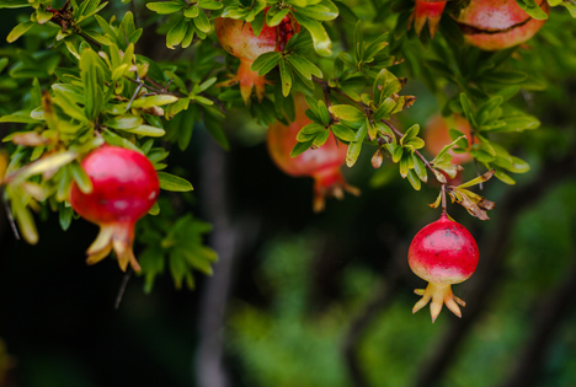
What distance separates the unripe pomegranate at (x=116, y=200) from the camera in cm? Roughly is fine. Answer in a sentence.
It's about 44 cm away.
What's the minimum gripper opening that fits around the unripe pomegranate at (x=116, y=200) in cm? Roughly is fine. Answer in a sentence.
My estimate is 4 cm.
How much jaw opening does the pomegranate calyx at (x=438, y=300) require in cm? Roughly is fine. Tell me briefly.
Something like 3 cm.
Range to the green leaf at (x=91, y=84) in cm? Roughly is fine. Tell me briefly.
48 cm or so.
